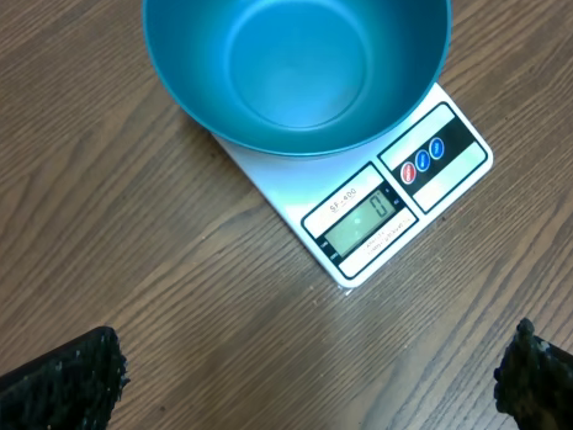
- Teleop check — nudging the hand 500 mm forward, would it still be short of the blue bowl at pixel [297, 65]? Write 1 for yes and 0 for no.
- 0
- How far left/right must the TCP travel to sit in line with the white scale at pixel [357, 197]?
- I'd say 28 mm to the right.
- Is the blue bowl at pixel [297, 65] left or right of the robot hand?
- Going by the photo, left.
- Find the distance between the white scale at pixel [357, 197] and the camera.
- The camera is 284 mm from the white scale at pixel [357, 197].
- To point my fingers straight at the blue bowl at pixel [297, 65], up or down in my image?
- It's up.
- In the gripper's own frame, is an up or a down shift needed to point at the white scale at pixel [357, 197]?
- In the gripper frame, the vertical direction toward the white scale at pixel [357, 197] is down.
